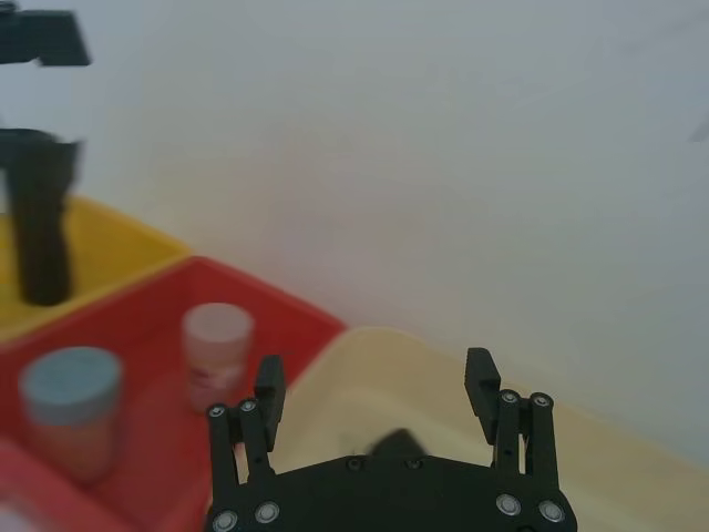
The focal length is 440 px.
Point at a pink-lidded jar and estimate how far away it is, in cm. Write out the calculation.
Location: (217, 329)
Opposite edges: (186, 357), (246, 357)
Size in pixels = 246 - 186 = 60 px
Physical size ~ 4.4 cm
Depth = focal length * physical size / size in pixels = 440 * 4.4 / 60 = 32.3 cm
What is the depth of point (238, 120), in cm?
41.5
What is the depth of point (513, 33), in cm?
30.2
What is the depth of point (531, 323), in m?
0.398
